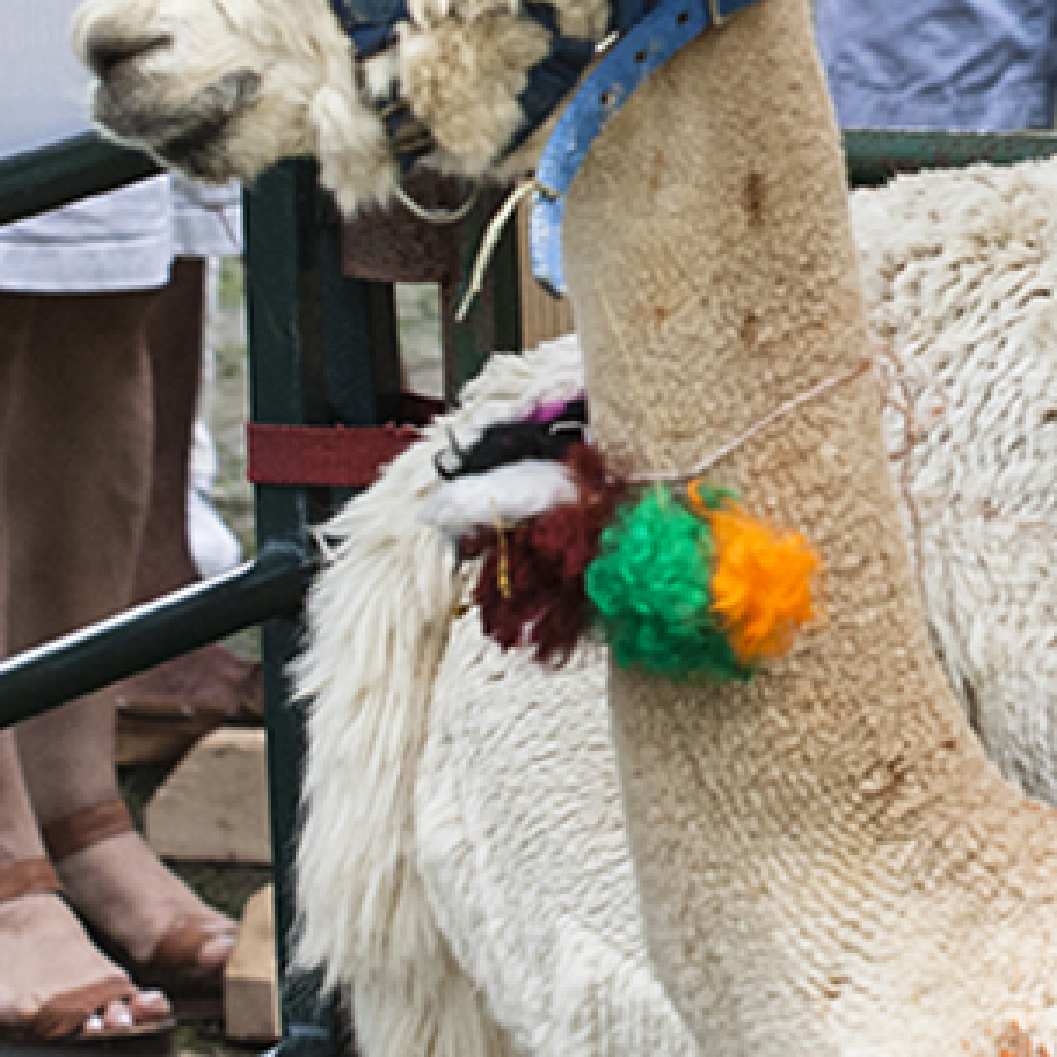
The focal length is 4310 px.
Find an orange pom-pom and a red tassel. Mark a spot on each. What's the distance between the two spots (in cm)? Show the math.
Orange pom-pom: pixel (759, 585), depth: about 154.5 cm
Red tassel: pixel (544, 568), depth: about 155.2 cm
Offset across the image: about 7.8 cm
Depth offset = 155.2 - 154.5 = 0.7 cm
Distance = sqrt(offset across the image^2 + depth offset^2) = sqrt(7.8^2 + 0.7^2) = 7.8 cm
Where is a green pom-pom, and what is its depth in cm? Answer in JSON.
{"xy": [658, 592], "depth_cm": 153.3}
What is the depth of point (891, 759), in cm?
159.7
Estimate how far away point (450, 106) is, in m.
1.520
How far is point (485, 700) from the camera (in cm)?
180.9
